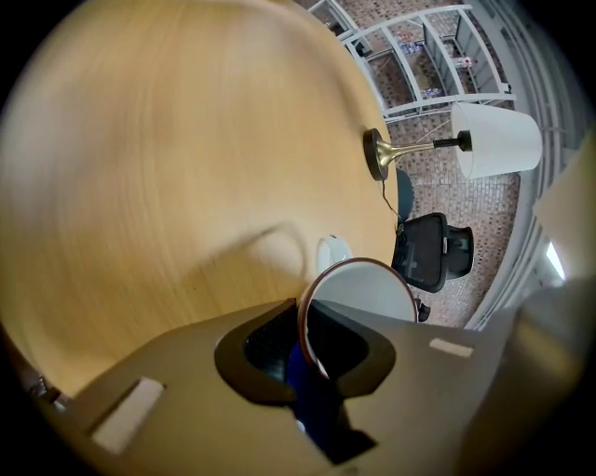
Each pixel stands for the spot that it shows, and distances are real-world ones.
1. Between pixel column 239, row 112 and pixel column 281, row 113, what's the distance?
It's about 49 millimeters.
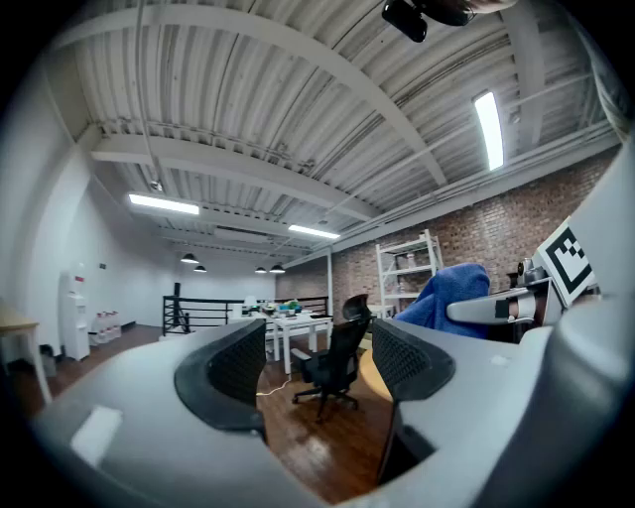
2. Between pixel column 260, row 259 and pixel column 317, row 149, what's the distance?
It's about 4037 millimeters.
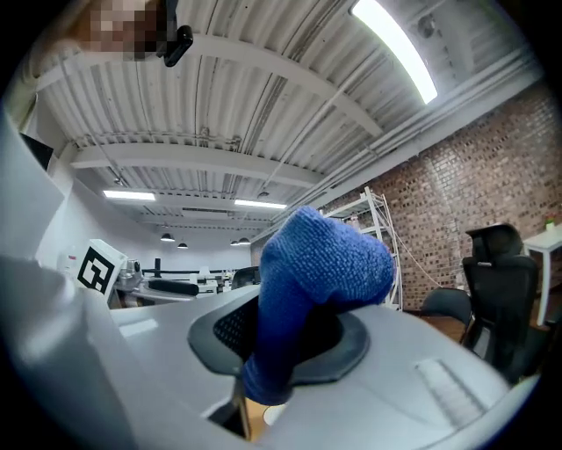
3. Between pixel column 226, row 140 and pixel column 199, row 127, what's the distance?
It's about 435 millimeters.
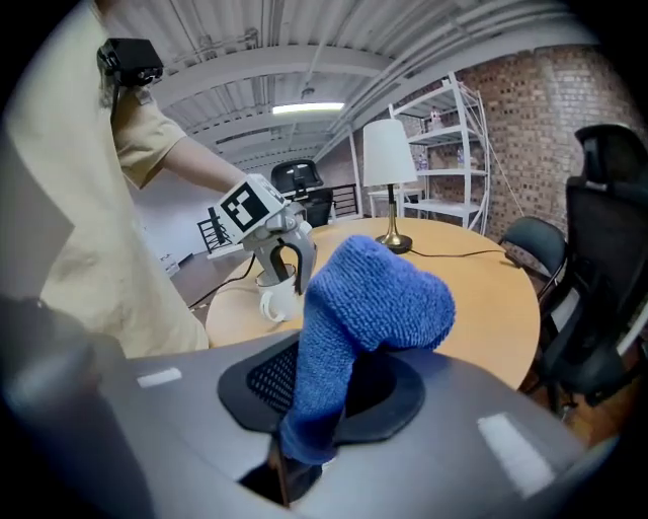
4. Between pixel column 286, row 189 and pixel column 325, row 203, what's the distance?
It's about 292 millimeters.
